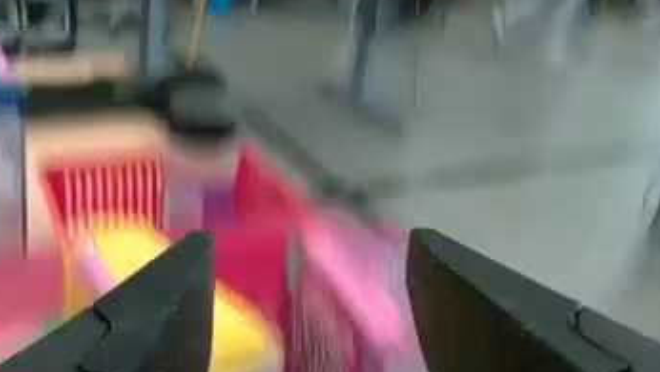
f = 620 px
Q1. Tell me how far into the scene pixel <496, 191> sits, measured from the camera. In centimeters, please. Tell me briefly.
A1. The z-distance from the camera to pixel <496, 191> is 263.7 cm.

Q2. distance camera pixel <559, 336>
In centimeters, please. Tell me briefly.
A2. The distance from the camera to pixel <559, 336> is 7.2 cm.

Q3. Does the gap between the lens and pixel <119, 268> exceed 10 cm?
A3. Yep

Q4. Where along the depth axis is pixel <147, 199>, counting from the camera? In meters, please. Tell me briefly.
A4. Pixel <147, 199> sits 0.421 m from the camera.

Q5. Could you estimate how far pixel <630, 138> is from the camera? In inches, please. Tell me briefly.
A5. The estimated depth of pixel <630, 138> from the camera is 138.2 in.

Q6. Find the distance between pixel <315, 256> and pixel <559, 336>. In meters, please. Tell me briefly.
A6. Pixel <559, 336> lies at a distance from pixel <315, 256> of about 0.153 m.

